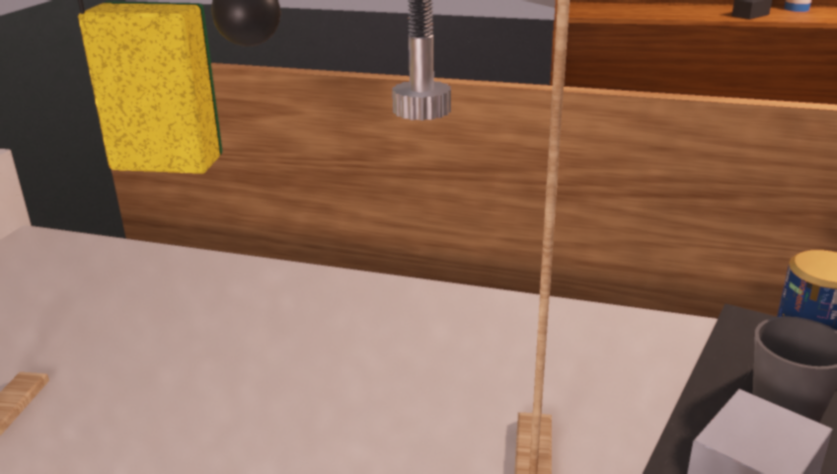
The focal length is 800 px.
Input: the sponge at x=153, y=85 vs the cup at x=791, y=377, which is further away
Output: The cup.
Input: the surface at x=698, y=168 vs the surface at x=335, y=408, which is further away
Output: The surface at x=698, y=168.
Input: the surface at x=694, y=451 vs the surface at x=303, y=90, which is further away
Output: The surface at x=303, y=90.
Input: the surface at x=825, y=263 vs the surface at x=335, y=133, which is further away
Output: The surface at x=335, y=133.
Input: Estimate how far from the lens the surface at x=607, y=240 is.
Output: 110.6 centimetres.
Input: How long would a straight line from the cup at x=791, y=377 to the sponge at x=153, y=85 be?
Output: 54.6 centimetres.
